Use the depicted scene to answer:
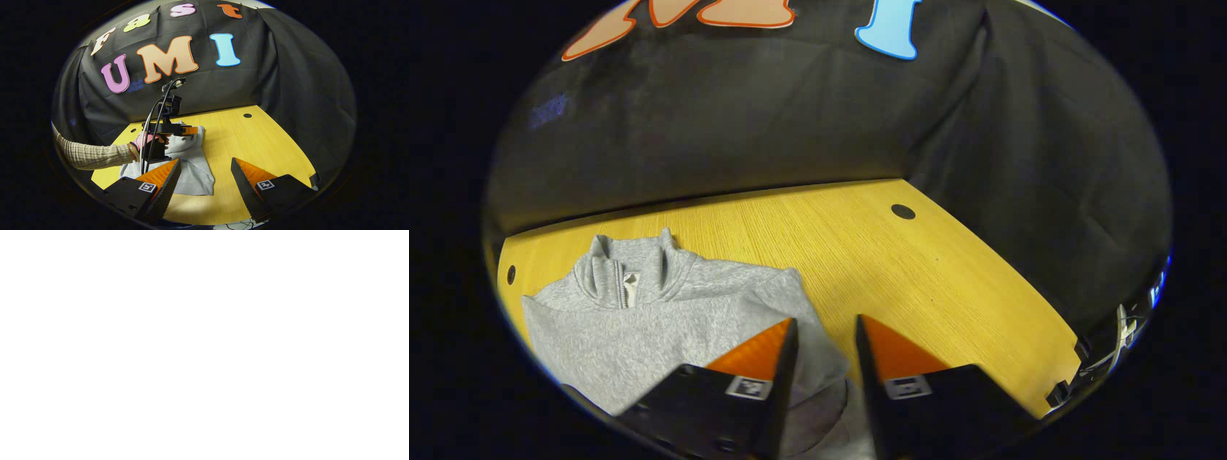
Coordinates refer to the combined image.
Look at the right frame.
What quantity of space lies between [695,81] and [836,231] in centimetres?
31.3

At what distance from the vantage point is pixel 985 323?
23.5 cm

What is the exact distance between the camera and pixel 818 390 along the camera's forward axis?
5.61 inches

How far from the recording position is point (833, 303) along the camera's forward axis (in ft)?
0.790

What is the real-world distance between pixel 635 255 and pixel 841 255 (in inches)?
10.69

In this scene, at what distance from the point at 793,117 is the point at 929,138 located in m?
0.338

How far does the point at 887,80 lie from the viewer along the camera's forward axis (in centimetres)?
30.3

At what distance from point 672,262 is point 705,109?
0.221 meters

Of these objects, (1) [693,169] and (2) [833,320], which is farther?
(1) [693,169]

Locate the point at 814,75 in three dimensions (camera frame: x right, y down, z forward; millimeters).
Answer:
(-9, -255, 267)

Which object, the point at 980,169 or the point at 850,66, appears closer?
the point at 850,66

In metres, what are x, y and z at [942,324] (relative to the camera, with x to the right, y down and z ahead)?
(0.150, 0.133, 0.232)

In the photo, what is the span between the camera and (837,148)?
38.7 cm

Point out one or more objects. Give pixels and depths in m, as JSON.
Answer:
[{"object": "black cloth wall", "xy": [770, 125], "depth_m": 0.302}, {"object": "grey zip-collar garment", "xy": [654, 322], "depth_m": 0.169}, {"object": "yellow wooden table", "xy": [944, 277], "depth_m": 0.301}]

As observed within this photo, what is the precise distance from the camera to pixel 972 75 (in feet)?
1.012

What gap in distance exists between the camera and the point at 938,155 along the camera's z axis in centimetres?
49.9

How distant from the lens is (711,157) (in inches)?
11.59

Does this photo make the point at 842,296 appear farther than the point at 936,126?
No
